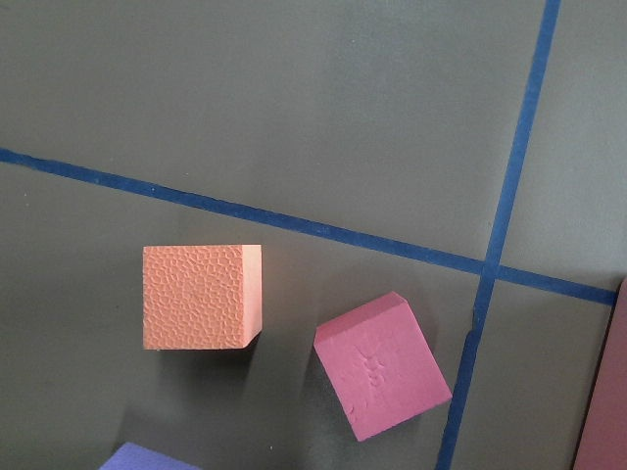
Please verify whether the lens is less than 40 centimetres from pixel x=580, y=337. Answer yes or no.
yes
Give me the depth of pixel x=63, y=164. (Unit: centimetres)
The depth is 33.0 centimetres.
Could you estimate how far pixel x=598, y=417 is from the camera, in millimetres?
About 298 millimetres from the camera.
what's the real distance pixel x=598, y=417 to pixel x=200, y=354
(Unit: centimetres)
roughly 27.3 centimetres
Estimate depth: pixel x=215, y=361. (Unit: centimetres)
About 32.3 centimetres from the camera.
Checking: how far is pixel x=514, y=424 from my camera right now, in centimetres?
The depth is 31.4 centimetres.
